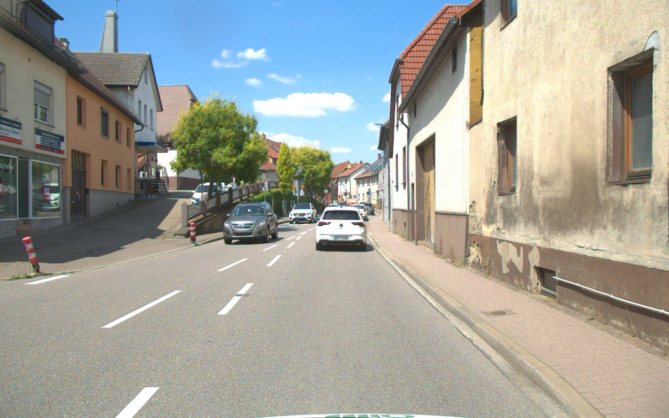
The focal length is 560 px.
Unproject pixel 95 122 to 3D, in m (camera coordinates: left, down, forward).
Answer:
(12.63, -4.08, 29.10)

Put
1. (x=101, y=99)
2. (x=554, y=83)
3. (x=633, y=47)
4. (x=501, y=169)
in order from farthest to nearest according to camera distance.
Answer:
(x=101, y=99)
(x=501, y=169)
(x=554, y=83)
(x=633, y=47)

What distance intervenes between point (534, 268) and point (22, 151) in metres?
19.1

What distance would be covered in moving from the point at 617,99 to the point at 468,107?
6165 millimetres

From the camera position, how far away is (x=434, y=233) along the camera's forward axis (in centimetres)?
1884

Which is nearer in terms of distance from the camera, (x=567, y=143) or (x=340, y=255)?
(x=567, y=143)

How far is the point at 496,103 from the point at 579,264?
418cm

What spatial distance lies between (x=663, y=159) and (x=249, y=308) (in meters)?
5.71

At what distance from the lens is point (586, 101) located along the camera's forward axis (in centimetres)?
677

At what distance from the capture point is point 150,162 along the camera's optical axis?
1780 inches

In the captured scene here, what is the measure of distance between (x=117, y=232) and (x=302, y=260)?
13148 mm

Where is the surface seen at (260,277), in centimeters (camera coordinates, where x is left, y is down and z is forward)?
(166, 143, 1175)

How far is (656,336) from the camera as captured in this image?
538 centimetres

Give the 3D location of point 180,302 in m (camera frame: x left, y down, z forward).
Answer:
(2.47, 1.43, 8.70)

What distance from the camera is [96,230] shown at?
986 inches

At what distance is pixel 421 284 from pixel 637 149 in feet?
18.1

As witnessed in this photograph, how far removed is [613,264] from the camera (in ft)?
20.2

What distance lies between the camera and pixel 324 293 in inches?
380

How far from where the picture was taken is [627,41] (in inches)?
232

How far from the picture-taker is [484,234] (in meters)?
11.1

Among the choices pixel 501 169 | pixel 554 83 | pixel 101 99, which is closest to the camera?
pixel 554 83

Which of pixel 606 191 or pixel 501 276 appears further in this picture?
pixel 501 276
